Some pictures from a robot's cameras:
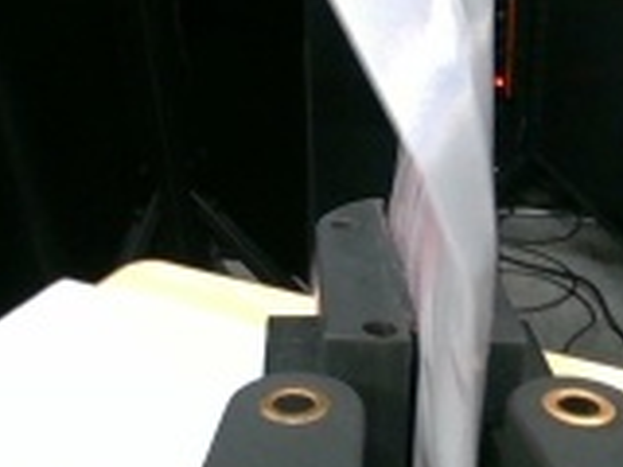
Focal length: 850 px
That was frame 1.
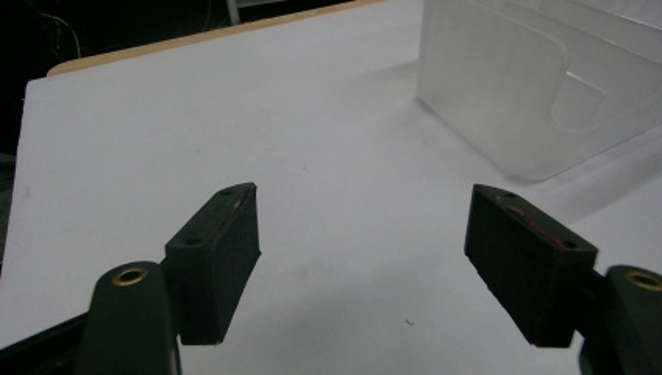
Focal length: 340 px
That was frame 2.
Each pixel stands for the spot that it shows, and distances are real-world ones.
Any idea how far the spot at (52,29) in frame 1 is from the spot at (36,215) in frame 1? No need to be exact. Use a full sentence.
The straight-line distance between the spot at (52,29) in frame 1 and the spot at (36,215) in frame 1 is 0.3 m.

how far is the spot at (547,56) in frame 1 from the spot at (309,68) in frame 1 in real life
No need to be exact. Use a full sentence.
Between the spot at (309,68) in frame 1 and the spot at (547,56) in frame 1, the distance is 0.7 m.

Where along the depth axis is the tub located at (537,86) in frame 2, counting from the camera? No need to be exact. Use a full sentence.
The distance between the lens and the tub located at (537,86) in frame 2 is 0.2 m.

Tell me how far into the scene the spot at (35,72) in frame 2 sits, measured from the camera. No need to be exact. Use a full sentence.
Along the camera's viewing axis, the spot at (35,72) in frame 2 is 1.2 m out.

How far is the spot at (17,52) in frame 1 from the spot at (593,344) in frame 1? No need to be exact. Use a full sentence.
The spot at (17,52) in frame 1 and the spot at (593,344) in frame 1 sit about 1.1 m from each other.

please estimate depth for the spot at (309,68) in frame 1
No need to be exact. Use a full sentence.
The range from the camera to the spot at (309,68) in frame 1 is 1.5 m.

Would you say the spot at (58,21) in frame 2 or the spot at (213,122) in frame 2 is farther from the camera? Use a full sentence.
Of the pair the spot at (58,21) in frame 2 and the spot at (213,122) in frame 2, the one farther out is the spot at (58,21) in frame 2.

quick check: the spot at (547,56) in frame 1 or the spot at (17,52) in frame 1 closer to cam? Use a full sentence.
In the comparison between the spot at (547,56) in frame 1 and the spot at (17,52) in frame 1, the closer to the camera is the spot at (17,52) in frame 1.

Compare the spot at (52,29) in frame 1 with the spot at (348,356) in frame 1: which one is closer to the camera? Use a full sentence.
The nearer to the camera, of the spot at (52,29) in frame 1 and the spot at (348,356) in frame 1, is the spot at (348,356) in frame 1.

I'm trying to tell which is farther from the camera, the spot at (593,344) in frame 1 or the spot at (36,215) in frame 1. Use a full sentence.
Of the pair the spot at (593,344) in frame 1 and the spot at (36,215) in frame 1, the one farther out is the spot at (593,344) in frame 1.

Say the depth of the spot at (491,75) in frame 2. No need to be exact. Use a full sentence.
From the lens, the spot at (491,75) in frame 2 is about 0.2 m away.

